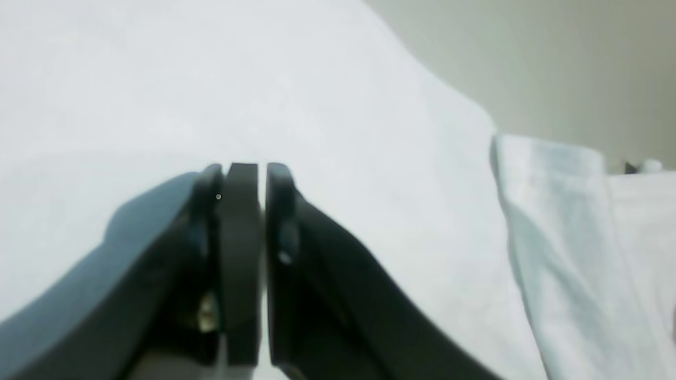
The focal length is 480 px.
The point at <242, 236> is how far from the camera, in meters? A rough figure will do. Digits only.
0.09
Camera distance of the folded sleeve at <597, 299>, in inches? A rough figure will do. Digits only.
9
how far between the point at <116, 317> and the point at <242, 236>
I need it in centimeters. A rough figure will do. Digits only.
3
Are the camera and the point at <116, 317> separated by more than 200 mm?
No
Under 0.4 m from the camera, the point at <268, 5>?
Yes
